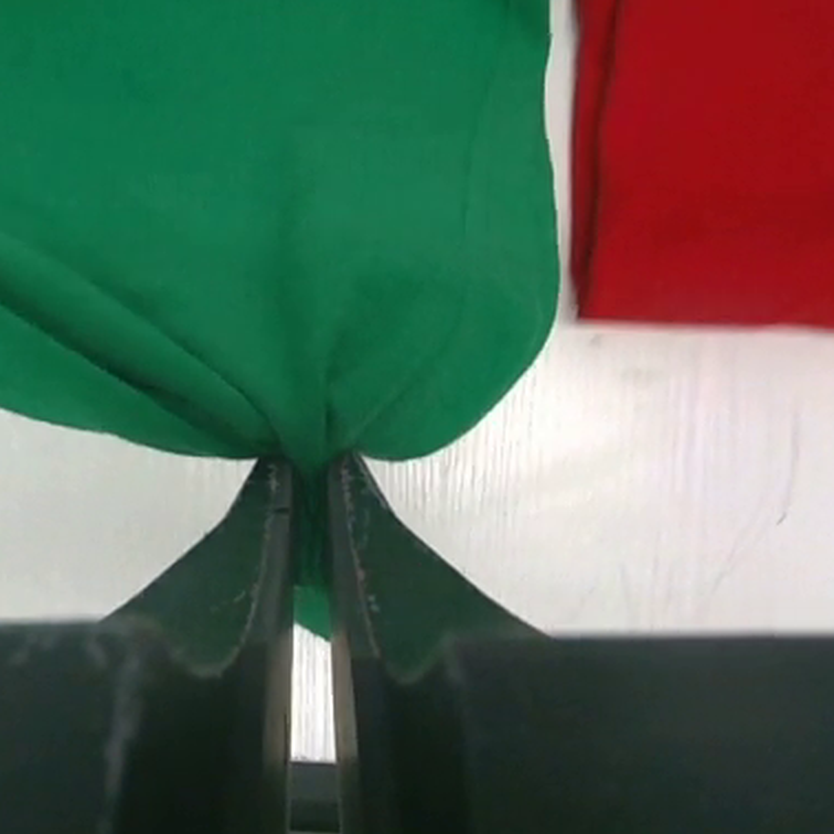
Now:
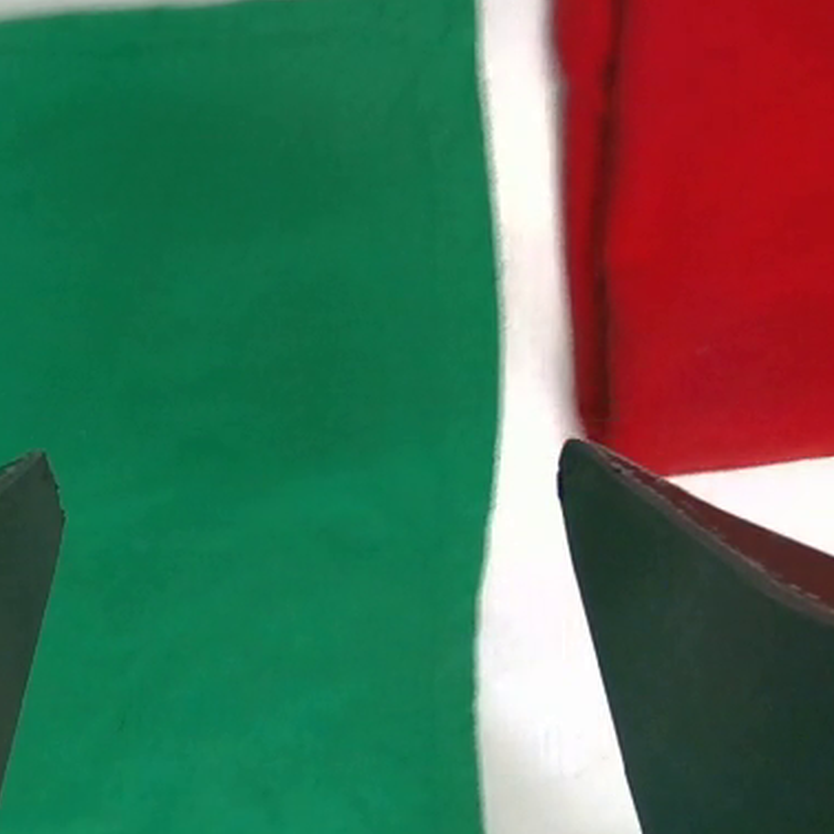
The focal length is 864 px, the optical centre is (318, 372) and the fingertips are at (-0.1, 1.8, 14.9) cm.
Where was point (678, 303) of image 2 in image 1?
[647, 183]
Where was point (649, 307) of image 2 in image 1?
[627, 183]
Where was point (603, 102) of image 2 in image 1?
[607, 42]
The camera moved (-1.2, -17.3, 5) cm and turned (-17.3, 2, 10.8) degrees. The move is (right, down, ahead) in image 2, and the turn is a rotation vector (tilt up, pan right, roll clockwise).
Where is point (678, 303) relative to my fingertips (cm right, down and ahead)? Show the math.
In image 1: (647, 183)
Lens distortion: small
With the camera's turn undone = (647, 183) rotated by (17.3, -2, -10.8) degrees = (582, -180)
Disparity in y = -180 - 303 = -483 px
Pixels from centre = -180 - 372 = -552 px
Depth = (focal length · move down - pixels from centre · move ahead) / disparity = (864 · (-17.3) - (-552) · 5) / (-483) = (-14947.2 - (-2760)) / (-483) = -12187.2 / (-483) = 25.2 cm
Right of the camera = (x - centre x) · depth / focal length = (678 - 318) · 25.2 / 864 = 10.5 cm
Down from the camera = (y - centre y) · depth / focal length = (303 - 372) · 25.2 / 864 = -2.0 cm
Offset = (right, down, depth) - fingertips = (10.5, -2.0, 25.2) - (-0.1, 1.8, 14.9) = (10.6, -3.8, 10.3) cm
Would the fingertips close on that exact spot? no
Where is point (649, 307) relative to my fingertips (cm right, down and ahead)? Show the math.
In image 1: (627, 183)
Lens distortion: small
With the camera's turn undone = (627, 183) rotated by (17.3, -2, -10.8) degrees = (560, -176)
Disparity in y = -176 - 307 = -483 px
Pixels from centre = -176 - 372 = -548 px
Depth = (focal length · move down - pixels from centre · move ahead) / disparity = (864 · (-17.3) - (-548) · 5) / (-483) = (-14947.2 - (-2740)) / (-483) = -12207.2 / (-483) = 25.3 cm
Right of the camera = (x - centre x) · depth / focal length = (649 - 318) · 25.3 / 864 = 9.7 cm
Down from the camera = (y - centre y) · depth / focal length = (307 - 372) · 25.3 / 864 = -1.9 cm
Offset = (right, down, depth) - fingertips = (9.7, -1.9, 25.3) - (-0.1, 1.8, 14.9) = (9.8, -3.7, 10.4) cm
Would the fingertips close on that exact spot? no
